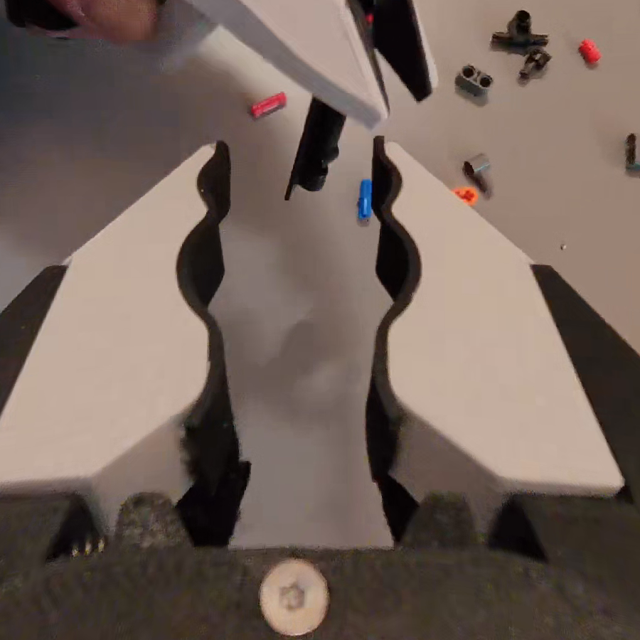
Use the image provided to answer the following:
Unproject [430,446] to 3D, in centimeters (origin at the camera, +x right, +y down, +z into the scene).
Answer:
(1.3, 1.4, 7.4)

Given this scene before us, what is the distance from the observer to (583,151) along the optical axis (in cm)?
23.7

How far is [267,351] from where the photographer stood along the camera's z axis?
22.4cm

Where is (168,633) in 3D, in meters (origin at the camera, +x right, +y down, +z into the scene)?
(-0.013, 0.025, 0.053)

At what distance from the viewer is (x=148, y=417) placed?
2.83 inches

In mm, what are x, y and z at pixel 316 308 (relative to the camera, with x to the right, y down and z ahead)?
(-1, -7, 226)

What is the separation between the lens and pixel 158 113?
0.223 m

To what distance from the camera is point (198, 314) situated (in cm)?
8.6

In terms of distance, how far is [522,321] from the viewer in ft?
0.281

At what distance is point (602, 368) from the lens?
80mm

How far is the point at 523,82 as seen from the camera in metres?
0.236

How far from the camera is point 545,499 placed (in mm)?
67
